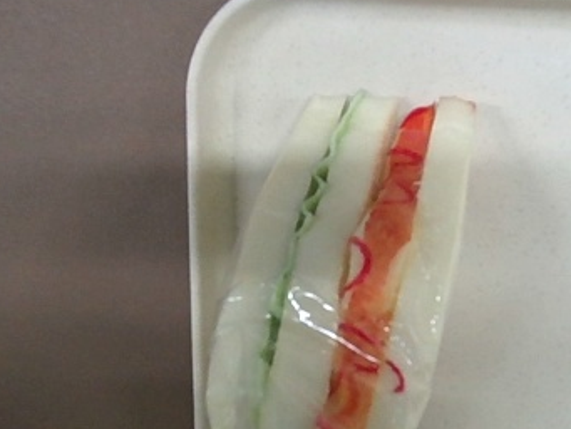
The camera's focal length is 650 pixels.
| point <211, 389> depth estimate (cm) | 13.3 |
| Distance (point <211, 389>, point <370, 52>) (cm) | 11.4 |
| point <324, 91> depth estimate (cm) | 20.4 |
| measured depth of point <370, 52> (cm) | 19.8 |
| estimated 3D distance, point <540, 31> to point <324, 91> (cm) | 6.7 |
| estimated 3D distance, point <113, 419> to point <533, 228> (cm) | 17.0 |
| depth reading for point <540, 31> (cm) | 18.2 |
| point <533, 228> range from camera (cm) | 19.1 |
